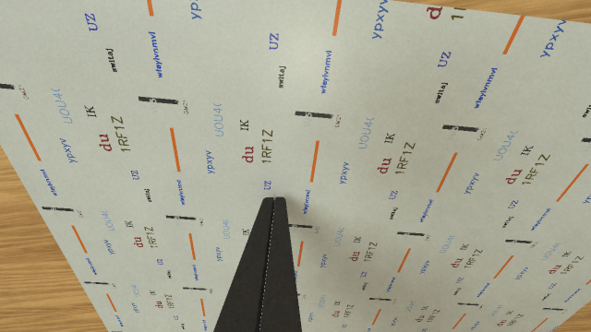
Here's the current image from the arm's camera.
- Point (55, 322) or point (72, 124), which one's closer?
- Point (72, 124).
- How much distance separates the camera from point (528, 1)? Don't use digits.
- Three inches.
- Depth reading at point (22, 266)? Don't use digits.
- Five inches.
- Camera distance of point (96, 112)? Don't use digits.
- Three inches.
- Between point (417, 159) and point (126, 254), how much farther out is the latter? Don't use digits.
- One inch.
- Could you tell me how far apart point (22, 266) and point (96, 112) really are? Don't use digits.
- Four inches.
